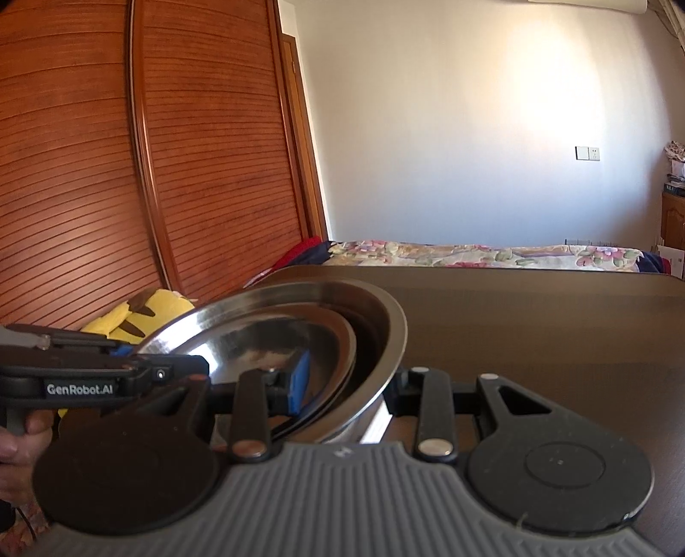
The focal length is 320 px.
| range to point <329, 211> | 8.1 feet |
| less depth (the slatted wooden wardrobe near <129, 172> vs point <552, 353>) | point <552, 353> |
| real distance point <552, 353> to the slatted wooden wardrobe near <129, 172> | 3.4 feet |
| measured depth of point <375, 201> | 7.4 feet |
